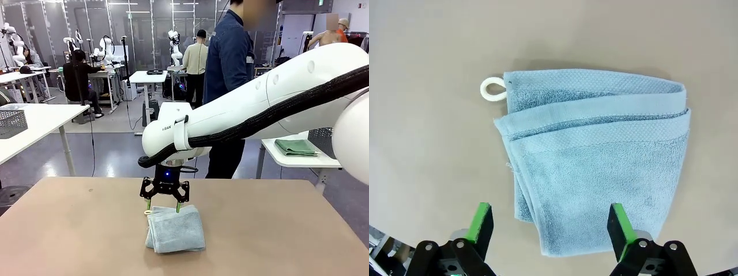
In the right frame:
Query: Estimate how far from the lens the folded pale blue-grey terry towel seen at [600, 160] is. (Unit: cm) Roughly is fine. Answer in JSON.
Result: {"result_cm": 19}
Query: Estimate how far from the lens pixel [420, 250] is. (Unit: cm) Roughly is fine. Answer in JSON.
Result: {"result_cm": 8}
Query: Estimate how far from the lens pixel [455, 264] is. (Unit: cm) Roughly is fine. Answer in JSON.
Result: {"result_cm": 8}
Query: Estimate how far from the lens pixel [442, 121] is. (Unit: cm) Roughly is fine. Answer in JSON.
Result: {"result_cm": 21}
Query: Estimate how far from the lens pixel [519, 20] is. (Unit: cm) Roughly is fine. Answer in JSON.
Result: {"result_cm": 15}
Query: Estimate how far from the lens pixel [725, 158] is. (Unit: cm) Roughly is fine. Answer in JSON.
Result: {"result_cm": 19}
